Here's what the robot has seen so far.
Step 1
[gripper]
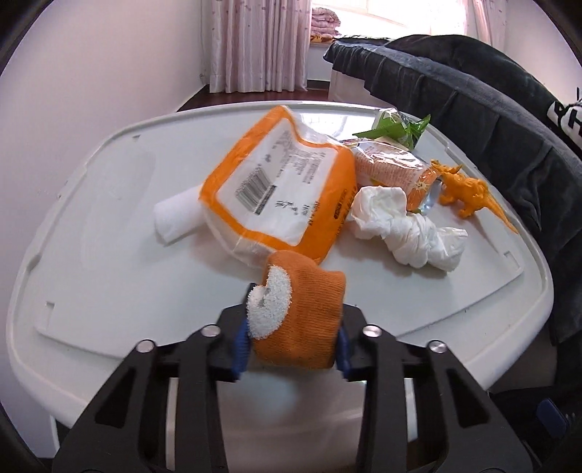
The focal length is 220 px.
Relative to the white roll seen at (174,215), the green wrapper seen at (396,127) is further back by two inches.
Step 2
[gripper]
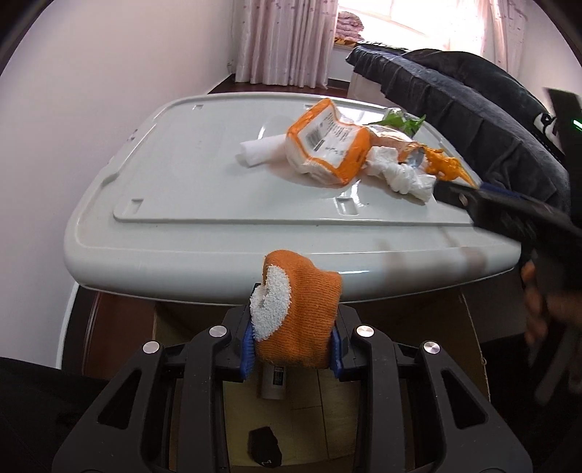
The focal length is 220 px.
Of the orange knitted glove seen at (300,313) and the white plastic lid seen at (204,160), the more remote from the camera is the white plastic lid.
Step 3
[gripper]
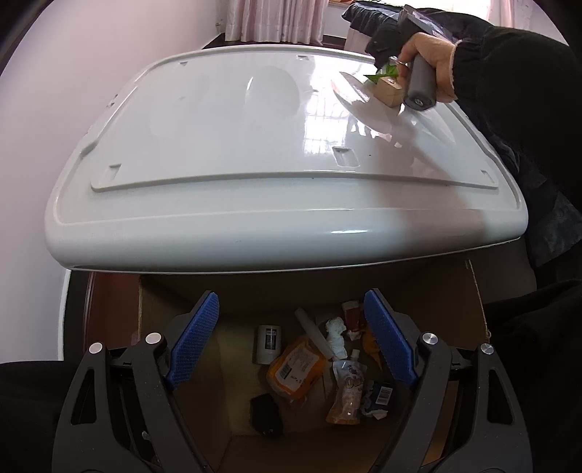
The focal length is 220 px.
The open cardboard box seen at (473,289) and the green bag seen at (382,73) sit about fourteen inches from each other.
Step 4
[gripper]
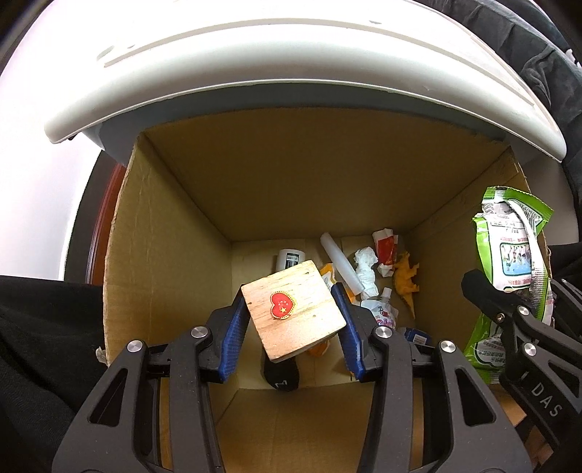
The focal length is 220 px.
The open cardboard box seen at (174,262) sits eight inches from the camera.
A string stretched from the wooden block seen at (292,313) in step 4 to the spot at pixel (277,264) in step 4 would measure eleven inches.
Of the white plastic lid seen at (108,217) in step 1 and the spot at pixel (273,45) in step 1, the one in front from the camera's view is the white plastic lid seen at (108,217) in step 1.
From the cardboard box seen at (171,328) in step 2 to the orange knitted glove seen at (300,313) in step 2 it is eight inches.
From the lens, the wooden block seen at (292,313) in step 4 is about four inches away.
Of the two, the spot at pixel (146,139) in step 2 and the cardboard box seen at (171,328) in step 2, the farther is the spot at pixel (146,139) in step 2.
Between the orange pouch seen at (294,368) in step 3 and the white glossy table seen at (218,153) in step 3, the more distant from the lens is the orange pouch.
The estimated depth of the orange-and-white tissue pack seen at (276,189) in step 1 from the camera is six inches.
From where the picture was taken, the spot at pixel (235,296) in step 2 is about six inches away.
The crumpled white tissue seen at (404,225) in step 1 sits five inches from the camera.
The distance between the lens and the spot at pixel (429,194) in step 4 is ten inches.
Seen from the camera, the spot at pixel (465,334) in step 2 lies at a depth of eight inches.
